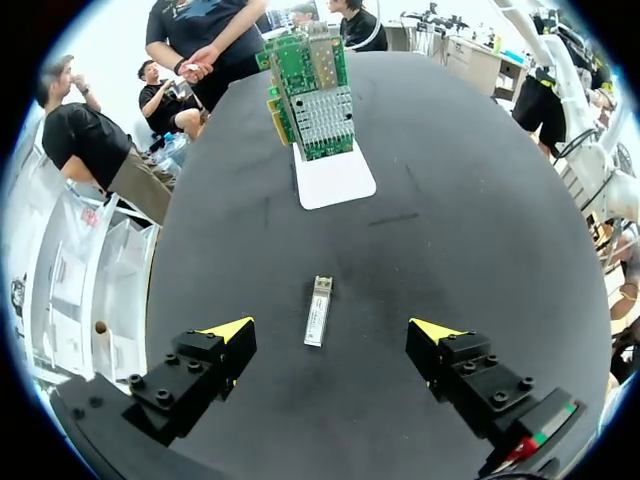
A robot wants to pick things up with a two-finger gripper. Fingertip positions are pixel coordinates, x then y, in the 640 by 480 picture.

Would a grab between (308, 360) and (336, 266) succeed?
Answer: Yes

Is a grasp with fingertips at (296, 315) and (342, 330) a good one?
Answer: Yes

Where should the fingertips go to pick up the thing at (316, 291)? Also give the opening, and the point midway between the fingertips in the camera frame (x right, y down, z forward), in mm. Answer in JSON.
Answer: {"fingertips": [[299, 308], [341, 315]], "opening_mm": 36, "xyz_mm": [-8, 55, 165]}

